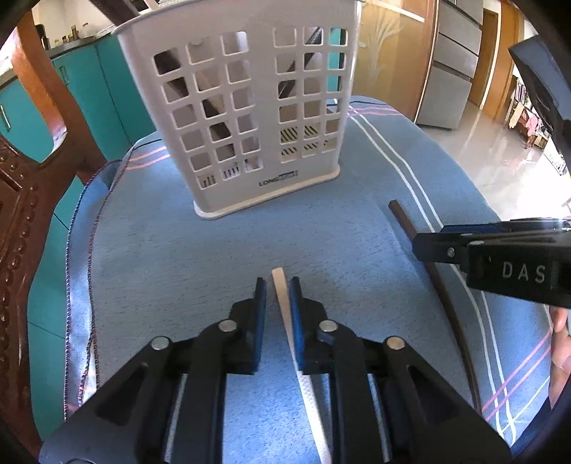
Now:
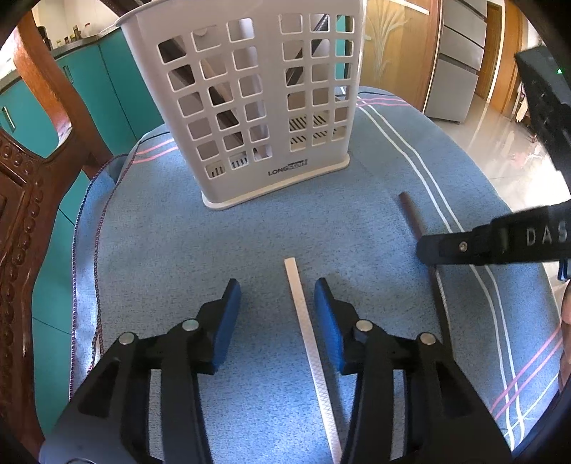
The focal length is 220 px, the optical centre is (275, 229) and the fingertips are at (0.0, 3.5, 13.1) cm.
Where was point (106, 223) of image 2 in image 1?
[99, 229]
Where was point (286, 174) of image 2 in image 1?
[276, 185]
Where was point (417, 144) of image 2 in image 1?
[407, 154]
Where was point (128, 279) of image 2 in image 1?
[121, 286]
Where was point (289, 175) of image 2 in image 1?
[280, 186]
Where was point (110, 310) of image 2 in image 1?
[104, 316]
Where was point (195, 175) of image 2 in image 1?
[187, 185]
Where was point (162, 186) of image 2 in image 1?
[156, 194]
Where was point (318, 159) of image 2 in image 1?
[308, 170]
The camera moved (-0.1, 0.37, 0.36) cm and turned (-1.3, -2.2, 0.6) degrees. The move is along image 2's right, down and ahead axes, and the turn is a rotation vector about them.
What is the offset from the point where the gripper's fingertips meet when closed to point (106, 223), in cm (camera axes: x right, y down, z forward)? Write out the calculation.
In image 1: (99, 229)
Lens distortion: too large to triangulate
Estimated depth ≈ 14.9 cm
Right of the camera ≈ -14.7 cm
Down from the camera ≈ -0.6 cm
From the fingertips = (right, down, depth) - fingertips = (-14.7, -0.6, 14.9) - (0.0, 3.5, 13.1) = (-14.7, -4.1, 1.8) cm
Between the fingers? no
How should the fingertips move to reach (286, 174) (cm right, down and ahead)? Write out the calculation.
In image 1: (276, 185)
Lens distortion: small
With the camera's turn undone = (276, 185) rotated by (1.3, 2.2, -0.6) degrees = (284, 180)
Disparity in y = 180 - 174 = 6 px, too small to triangulate
Estimated depth ≈ 16.7 cm
Right of the camera = (x - centre x) × depth / focal length = (286 - 275) × 16.7 / 220 = 0.8 cm
Down from the camera = (y - centre y) × depth / focal length = (174 - 229) × 16.7 / 220 = -4.2 cm
From the fingertips = (right, down, depth) - fingertips = (0.8, -4.2, 16.7) - (0.0, 3.5, 13.1) = (0.8, -7.7, 3.6) cm
Between the fingers? no
